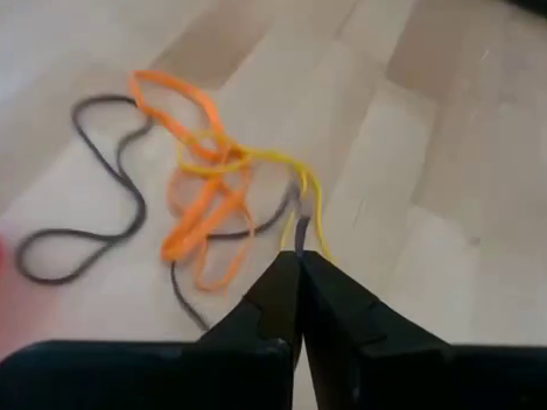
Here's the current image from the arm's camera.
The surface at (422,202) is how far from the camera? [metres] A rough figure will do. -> Around 0.24 m
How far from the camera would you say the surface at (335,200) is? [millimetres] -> Around 222 mm
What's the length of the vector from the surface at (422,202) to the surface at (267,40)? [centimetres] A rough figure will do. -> Around 16 cm
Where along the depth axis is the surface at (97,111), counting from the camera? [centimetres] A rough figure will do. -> Around 22 cm
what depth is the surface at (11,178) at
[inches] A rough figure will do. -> Around 7 in
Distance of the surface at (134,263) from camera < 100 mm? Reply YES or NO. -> NO
